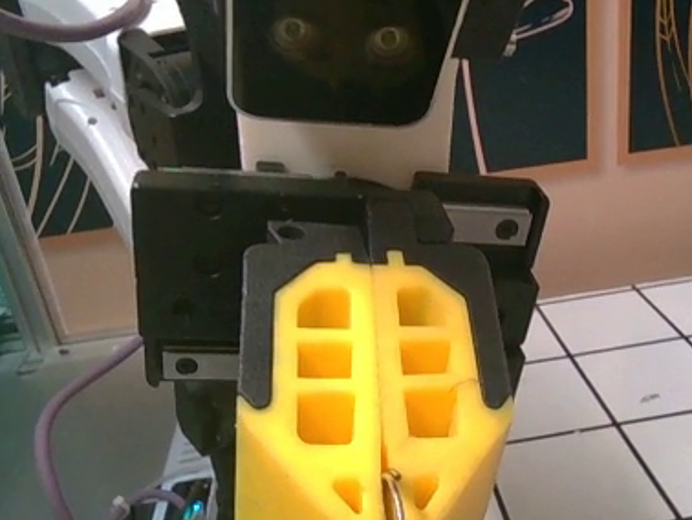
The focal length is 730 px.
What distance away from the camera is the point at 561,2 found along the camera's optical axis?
674mm

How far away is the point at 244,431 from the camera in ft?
0.40

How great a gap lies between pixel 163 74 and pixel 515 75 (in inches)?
18.76

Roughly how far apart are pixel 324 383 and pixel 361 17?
6.8 centimetres

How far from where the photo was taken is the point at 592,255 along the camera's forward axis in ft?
2.48

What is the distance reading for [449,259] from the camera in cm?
15.3

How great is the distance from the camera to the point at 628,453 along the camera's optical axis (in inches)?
18.71

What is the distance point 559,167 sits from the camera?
72.8 cm

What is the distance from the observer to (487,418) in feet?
0.42

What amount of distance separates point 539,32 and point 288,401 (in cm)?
63.7

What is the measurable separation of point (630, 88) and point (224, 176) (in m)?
0.64

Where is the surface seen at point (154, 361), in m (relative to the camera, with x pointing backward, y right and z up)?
(-0.184, -0.048, -0.026)

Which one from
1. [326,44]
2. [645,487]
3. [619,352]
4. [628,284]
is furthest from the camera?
[628,284]

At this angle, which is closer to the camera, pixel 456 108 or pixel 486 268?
pixel 486 268

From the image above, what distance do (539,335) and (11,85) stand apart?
0.46m

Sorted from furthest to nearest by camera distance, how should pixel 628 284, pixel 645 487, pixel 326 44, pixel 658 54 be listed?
pixel 628 284 → pixel 658 54 → pixel 645 487 → pixel 326 44

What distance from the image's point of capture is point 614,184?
2.416ft

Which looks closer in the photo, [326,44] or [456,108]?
[326,44]

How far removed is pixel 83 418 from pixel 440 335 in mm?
552

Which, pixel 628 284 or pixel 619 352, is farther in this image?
pixel 628 284

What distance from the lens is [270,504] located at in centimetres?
12.2

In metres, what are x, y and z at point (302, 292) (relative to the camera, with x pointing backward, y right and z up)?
(-0.142, -0.008, -0.006)

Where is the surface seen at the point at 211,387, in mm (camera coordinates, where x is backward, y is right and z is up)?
(-195, -36, -34)
